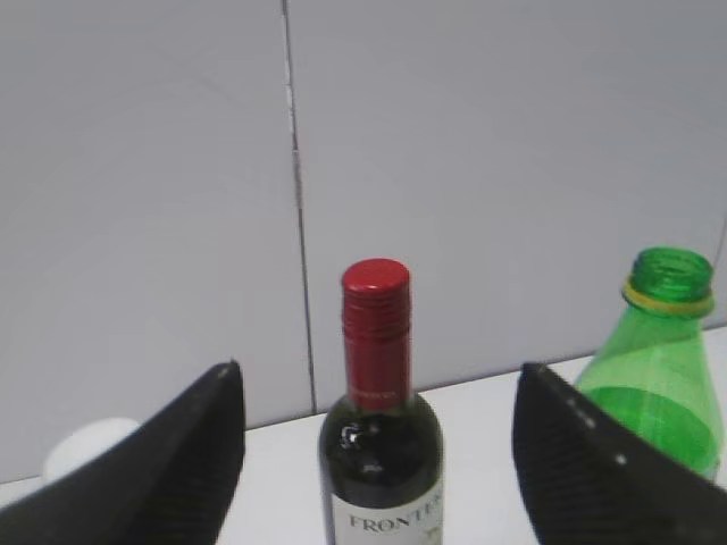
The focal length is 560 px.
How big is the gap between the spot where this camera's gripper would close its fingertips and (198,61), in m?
0.30

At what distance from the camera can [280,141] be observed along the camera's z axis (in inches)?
15.28

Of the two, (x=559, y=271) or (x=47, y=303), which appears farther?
(x=559, y=271)

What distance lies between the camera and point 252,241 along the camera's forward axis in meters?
0.41

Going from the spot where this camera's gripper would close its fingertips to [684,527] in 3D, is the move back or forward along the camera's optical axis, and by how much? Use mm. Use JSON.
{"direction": "back", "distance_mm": 56}

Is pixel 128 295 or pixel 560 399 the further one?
pixel 128 295

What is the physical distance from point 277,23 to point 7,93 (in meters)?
0.17

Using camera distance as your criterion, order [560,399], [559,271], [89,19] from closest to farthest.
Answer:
[560,399] < [89,19] < [559,271]

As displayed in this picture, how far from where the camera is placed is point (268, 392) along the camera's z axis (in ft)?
1.57

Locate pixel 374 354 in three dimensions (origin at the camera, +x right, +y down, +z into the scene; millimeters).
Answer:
(2, 33, 188)

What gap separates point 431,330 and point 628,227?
20.8 cm

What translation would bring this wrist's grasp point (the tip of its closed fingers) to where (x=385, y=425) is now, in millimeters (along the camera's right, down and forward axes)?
(5, 28, 81)

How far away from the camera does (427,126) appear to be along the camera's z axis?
0.42 meters

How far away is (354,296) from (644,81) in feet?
1.28

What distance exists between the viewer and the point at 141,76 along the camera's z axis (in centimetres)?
34.7

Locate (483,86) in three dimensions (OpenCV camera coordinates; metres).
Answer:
(0.086, -0.126, 0.416)

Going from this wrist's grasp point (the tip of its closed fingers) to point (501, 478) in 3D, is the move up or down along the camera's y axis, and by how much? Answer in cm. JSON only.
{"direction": "down", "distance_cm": 13.5}

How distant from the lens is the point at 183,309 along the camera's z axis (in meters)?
0.42

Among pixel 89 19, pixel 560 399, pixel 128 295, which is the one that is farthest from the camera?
pixel 128 295

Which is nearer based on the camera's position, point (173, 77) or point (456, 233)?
point (173, 77)

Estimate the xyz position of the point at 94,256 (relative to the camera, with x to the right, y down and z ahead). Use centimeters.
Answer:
(-18.6, 0.0, 38.5)

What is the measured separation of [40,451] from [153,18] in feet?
1.10

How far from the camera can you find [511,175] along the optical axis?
17.98 inches

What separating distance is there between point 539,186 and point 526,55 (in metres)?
0.11

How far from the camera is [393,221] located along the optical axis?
442 mm

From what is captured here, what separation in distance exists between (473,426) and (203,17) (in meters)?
0.37

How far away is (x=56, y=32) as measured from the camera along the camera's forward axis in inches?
12.76
